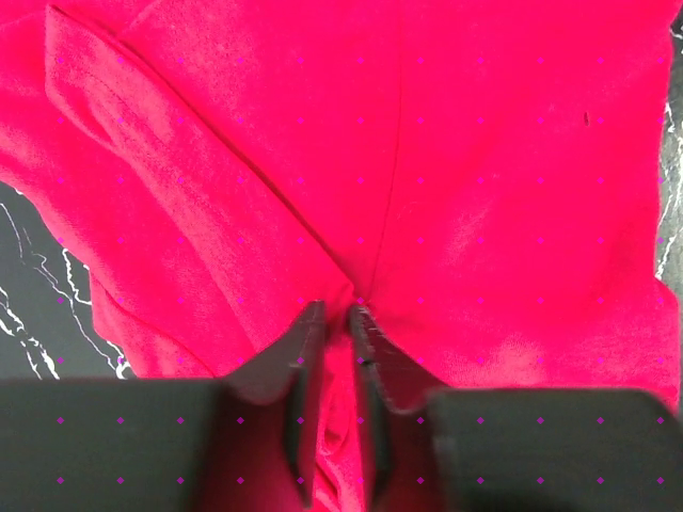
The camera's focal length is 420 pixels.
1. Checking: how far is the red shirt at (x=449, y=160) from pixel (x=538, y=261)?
The straight-line distance between the red shirt at (x=449, y=160) and pixel (x=538, y=261) is 0.046 m.
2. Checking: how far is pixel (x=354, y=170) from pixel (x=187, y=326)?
The distance separating pixel (x=354, y=170) and pixel (x=187, y=326) is roughly 0.094 m.
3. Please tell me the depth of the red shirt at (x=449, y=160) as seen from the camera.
The z-distance from the camera to the red shirt at (x=449, y=160) is 0.139 m.
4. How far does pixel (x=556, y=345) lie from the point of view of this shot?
From the lens, pixel (x=556, y=345) is about 0.144 m away.
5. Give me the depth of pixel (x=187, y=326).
The range from the camera to pixel (x=187, y=326) is 0.171 m.
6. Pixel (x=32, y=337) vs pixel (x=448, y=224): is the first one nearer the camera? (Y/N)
N
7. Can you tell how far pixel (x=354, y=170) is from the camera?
From the viewpoint of this photo, pixel (x=354, y=170) is 0.146 m away.
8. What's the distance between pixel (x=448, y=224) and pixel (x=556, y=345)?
The distance separating pixel (x=448, y=224) and pixel (x=556, y=345) is roughly 0.057 m.
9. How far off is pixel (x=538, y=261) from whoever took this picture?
Seen from the camera, pixel (x=538, y=261) lies at a depth of 0.141 m.
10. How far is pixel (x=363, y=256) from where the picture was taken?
Along the camera's viewing axis, pixel (x=363, y=256) is 0.151 m out.
